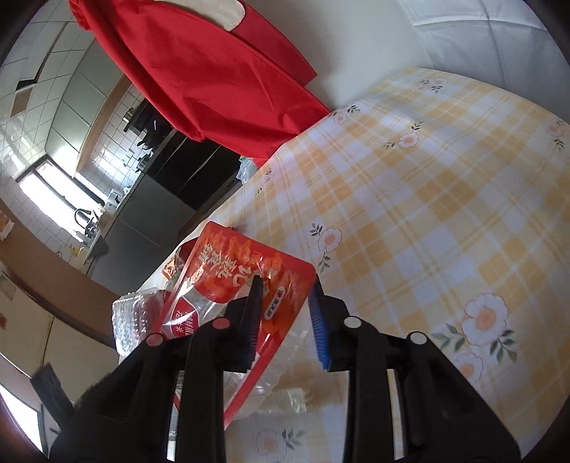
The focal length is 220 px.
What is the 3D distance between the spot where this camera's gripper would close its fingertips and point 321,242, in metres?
0.125

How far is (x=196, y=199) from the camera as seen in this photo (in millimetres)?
2045

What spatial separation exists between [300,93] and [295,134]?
0.307 ft

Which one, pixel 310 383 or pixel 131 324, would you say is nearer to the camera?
pixel 310 383

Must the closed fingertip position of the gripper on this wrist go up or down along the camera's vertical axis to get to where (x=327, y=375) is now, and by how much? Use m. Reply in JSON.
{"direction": "down", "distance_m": 0.088}

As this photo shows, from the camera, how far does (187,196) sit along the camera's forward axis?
2003mm

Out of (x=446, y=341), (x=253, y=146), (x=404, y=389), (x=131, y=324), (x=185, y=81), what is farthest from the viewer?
(x=253, y=146)

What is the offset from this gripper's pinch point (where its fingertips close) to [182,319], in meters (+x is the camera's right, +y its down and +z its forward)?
(-0.078, 0.031, 0.012)

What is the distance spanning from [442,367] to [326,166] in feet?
1.008

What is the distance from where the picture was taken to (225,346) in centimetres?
7.4

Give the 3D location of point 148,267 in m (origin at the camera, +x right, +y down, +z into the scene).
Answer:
(-1.166, 0.327, 1.580)

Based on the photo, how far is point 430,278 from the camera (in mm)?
145

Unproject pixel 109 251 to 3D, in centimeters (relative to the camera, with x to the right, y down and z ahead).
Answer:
(-137.2, 18.1, 129.9)

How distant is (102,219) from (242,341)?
257.7 cm

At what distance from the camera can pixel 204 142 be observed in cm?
170.7

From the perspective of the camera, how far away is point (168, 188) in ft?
6.241

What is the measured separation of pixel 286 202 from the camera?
336mm

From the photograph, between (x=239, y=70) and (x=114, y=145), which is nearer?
(x=239, y=70)

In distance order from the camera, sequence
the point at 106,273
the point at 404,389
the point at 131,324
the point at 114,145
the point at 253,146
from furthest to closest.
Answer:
1. the point at 114,145
2. the point at 106,273
3. the point at 253,146
4. the point at 131,324
5. the point at 404,389

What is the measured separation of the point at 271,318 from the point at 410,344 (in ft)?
0.240

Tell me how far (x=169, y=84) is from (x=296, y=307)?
0.442 meters

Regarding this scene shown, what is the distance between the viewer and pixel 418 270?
0.512ft

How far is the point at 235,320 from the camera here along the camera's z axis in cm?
8.5

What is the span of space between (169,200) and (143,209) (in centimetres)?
30.8

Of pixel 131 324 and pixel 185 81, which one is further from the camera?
pixel 185 81

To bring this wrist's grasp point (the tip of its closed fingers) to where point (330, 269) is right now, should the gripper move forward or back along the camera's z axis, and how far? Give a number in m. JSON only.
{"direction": "forward", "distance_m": 0.088}

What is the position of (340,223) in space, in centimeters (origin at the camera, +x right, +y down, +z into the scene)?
(6.2, -0.6, 24.3)
